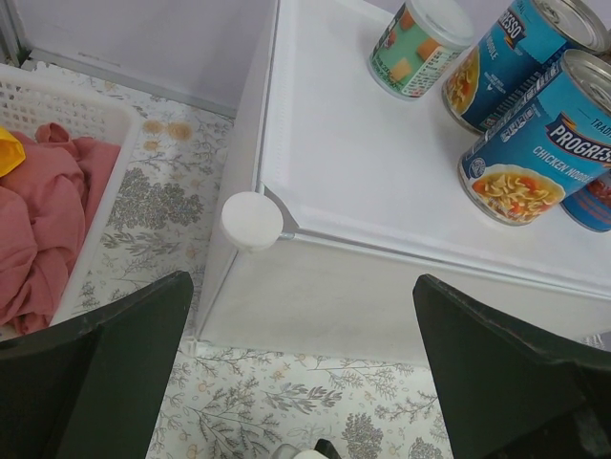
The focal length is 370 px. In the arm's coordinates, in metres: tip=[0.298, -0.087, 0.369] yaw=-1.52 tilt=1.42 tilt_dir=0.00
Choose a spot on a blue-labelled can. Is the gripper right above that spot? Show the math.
Blue-labelled can: at (588, 206)
Where the gripper would land: (193, 395)
Gap right in the picture ≈ 0.297 m
Gap up in the picture ≈ 0.137 m
Picture right, in the arm's axes = (cos(yaw), sin(yaw)) = (cos(-1.52), sin(-1.52)) = (0.051, -0.999)
Picture up, in the arm's axes = (-sin(yaw), cos(yaw)) = (0.999, 0.051)
Move = gap right × picture right + gap up × picture up = 0.297 × (0.051, -0.999) + 0.137 × (0.999, 0.051) = (0.152, -0.290) m
Goal = tip + move = (0.298, -0.087) + (0.152, -0.290) = (0.450, -0.377) m
Distance to move = √(0.152² + (-0.290)²) = 0.327 m
Lined up (within 0.02 m)? 0.327 ≥ 0.02, so no
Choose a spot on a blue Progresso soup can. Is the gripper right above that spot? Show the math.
Blue Progresso soup can: at (548, 147)
Where the gripper would land: (193, 395)
Gap right in the picture ≈ 0.179 m
Gap up in the picture ≈ 0.123 m
Picture right, in the arm's axes = (cos(yaw), sin(yaw)) = (cos(-1.52), sin(-1.52)) = (0.051, -0.999)
Picture up, in the arm's axes = (-sin(yaw), cos(yaw)) = (0.999, 0.051)
Move = gap right × picture right + gap up × picture up = 0.179 × (0.051, -0.999) + 0.123 × (0.999, 0.051) = (0.132, -0.173) m
Goal = tip + move = (0.298, -0.087) + (0.132, -0.173) = (0.430, -0.260) m
Distance to move = √(0.132² + (-0.173)²) = 0.218 m
Lined up (within 0.02 m)? 0.218 ≥ 0.02, so no
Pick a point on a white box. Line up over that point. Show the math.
White box: at (355, 163)
Where the gripper would land: (193, 395)
Gap right in the picture ≈ 0.062 m
Gap up in the picture ≈ 0.126 m
Picture right, in the arm's axes = (cos(yaw), sin(yaw)) = (cos(-1.52), sin(-1.52)) = (0.051, -0.999)
Picture up, in the arm's axes = (-sin(yaw), cos(yaw)) = (0.999, 0.051)
Move = gap right × picture right + gap up × picture up = 0.062 × (0.051, -0.999) + 0.126 × (0.999, 0.051) = (0.129, -0.056) m
Goal = tip + move = (0.298, -0.087) + (0.129, -0.056) = (0.427, -0.143) m
Distance to move = √(0.129² + (-0.056)²) = 0.141 m
Lined up before the move (within 0.02 m)? 0.141 ≥ 0.02, so no
